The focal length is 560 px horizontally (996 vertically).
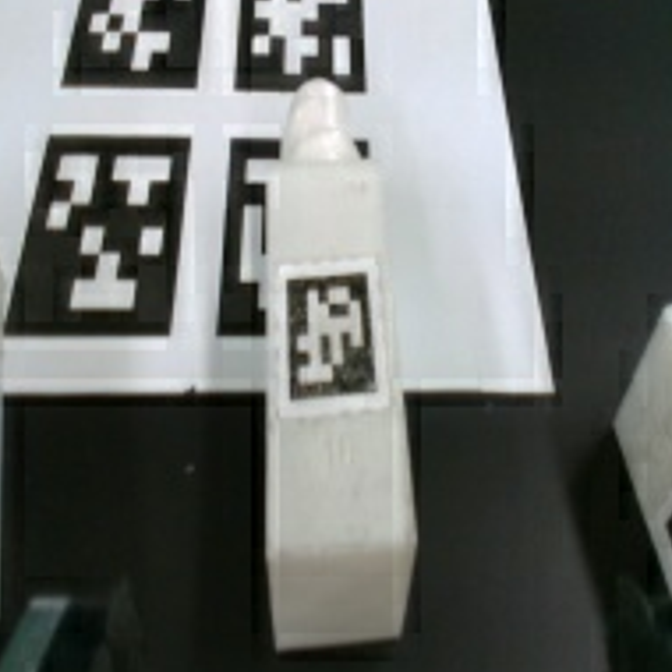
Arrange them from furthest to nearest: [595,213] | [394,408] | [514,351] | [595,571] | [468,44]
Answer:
[468,44]
[595,213]
[514,351]
[595,571]
[394,408]

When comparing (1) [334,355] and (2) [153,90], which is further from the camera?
(2) [153,90]

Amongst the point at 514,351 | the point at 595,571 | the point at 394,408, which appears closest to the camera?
the point at 394,408

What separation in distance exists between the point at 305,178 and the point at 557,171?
0.310ft

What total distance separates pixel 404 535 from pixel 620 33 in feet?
0.550

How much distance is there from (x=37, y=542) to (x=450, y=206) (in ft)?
0.426

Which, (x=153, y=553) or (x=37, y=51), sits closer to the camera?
(x=153, y=553)

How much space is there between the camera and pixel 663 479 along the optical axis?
0.137 metres

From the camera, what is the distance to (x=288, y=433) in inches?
4.59

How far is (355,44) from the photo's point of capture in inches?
8.20

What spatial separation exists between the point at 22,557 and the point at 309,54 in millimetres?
130

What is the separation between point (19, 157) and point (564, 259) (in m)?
0.176

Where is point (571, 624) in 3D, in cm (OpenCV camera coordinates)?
(5.7, 3.9, 13.5)

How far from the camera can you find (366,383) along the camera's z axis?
4.79 inches

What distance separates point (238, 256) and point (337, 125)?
0.039 metres

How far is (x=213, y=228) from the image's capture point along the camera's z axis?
0.574 feet

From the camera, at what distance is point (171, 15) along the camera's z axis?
211 mm

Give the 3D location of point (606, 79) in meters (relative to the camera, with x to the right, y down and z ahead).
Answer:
(0.100, -0.053, 0.206)

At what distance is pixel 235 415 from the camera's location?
0.152 meters

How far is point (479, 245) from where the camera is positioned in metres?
0.176

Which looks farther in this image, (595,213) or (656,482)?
(595,213)

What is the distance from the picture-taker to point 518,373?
0.523 feet

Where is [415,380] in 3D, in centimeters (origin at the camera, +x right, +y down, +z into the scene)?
(2.3, 0.7, 15.8)
